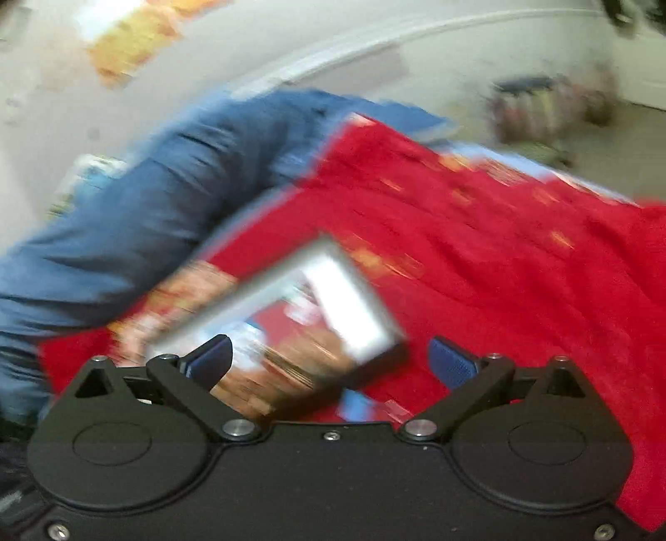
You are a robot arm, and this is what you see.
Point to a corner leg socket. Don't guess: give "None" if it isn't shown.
None
Estimate how far from the lens the box at [391, 354] is. In cm, please. Just the number. Don't guess: give "None" if it isn't shown.
22.7
